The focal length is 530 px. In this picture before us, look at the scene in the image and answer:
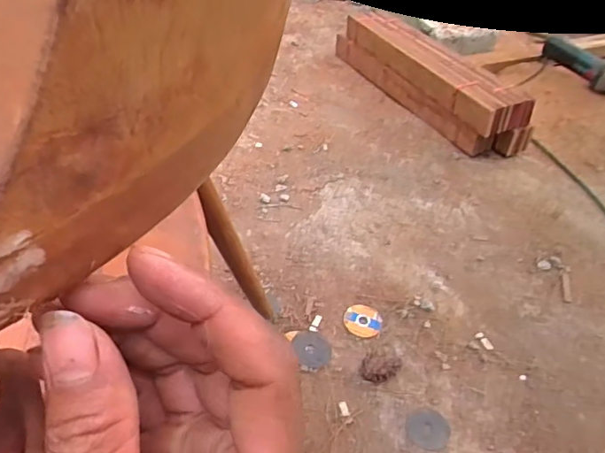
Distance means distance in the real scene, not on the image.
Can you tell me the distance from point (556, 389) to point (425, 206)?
0.450 m

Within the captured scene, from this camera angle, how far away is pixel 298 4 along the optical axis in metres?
2.044

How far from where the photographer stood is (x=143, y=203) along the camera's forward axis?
13.5cm

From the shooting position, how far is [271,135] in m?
1.345

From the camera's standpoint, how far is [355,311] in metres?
0.919

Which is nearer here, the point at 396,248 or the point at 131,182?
the point at 131,182

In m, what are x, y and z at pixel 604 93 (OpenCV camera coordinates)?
(0.838, -0.371, 1.517)

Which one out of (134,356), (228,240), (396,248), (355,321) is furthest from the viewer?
(396,248)

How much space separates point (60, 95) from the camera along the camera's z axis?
0.308 feet

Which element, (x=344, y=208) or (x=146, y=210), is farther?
(x=344, y=208)

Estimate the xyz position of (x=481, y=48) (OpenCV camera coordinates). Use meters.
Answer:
(0.559, -0.560, 1.688)

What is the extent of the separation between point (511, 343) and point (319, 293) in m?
0.330

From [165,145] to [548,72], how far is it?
170.9 cm

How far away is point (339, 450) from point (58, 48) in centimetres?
74.7

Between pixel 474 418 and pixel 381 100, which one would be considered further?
pixel 381 100

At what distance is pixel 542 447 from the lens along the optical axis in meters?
0.777

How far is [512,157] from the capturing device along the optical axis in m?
1.273

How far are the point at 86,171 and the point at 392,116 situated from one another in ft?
4.495

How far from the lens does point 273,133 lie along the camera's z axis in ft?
4.442

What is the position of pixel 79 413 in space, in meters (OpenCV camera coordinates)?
(-0.054, 0.045, 0.125)

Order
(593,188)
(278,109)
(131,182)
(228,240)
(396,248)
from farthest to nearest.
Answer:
1. (278,109)
2. (593,188)
3. (396,248)
4. (228,240)
5. (131,182)

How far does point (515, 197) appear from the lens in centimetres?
118.0

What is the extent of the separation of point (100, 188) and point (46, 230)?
15mm
